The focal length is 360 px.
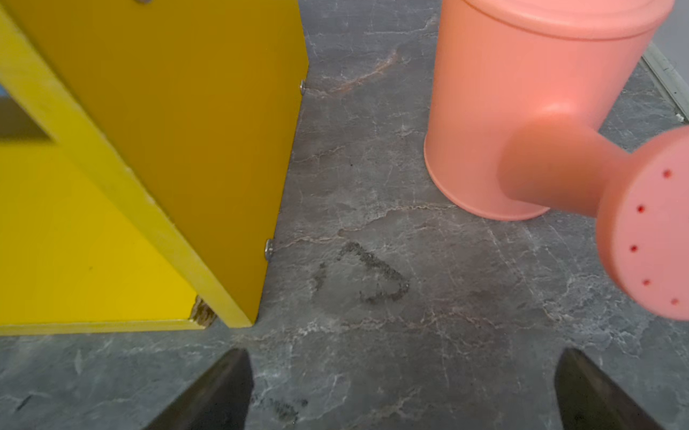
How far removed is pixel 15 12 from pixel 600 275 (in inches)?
9.07

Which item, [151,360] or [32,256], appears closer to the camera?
[151,360]

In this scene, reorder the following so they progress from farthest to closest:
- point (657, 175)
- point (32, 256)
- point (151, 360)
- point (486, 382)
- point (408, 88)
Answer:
point (408, 88) → point (32, 256) → point (151, 360) → point (486, 382) → point (657, 175)

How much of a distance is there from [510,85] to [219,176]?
0.392 feet

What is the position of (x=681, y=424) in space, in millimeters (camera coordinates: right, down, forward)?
(142, 83, 143)

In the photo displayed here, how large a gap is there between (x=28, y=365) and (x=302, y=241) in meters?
0.125

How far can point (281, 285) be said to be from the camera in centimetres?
19.8

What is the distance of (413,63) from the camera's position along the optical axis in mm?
290

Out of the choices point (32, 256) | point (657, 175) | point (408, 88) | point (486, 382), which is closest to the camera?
point (657, 175)

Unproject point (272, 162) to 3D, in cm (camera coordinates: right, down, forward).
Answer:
(-3.8, -2.9, 20.8)

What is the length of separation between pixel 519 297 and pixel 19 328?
23.2cm

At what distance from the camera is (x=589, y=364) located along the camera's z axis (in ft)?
0.265

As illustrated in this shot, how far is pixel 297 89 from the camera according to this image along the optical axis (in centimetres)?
26.0

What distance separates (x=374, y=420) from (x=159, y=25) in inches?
6.11

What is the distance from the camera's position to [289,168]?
0.782 feet

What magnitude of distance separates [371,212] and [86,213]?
153mm

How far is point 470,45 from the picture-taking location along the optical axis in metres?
0.136

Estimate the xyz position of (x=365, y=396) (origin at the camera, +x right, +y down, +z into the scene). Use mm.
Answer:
(11, 72, 166)

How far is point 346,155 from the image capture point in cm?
24.0

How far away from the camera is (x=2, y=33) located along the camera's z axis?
69 millimetres

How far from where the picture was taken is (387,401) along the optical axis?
16.4 cm

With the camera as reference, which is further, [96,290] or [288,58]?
[288,58]
